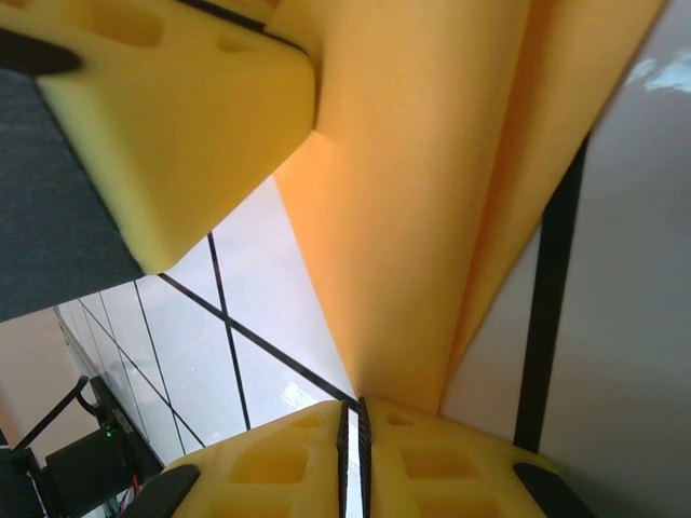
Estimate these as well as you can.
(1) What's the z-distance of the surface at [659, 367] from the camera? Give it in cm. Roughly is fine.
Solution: Roughly 5 centimetres from the viewpoint.
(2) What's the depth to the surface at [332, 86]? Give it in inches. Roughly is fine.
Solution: Around 3 inches.
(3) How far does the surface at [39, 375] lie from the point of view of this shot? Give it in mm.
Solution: The camera is 617 millimetres from the surface at [39, 375].
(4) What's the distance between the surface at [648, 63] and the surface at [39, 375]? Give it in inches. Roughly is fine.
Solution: Estimated: 30 inches.
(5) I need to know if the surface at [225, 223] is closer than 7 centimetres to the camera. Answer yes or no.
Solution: No
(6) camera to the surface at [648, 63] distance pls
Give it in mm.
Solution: 42 millimetres, roughly.
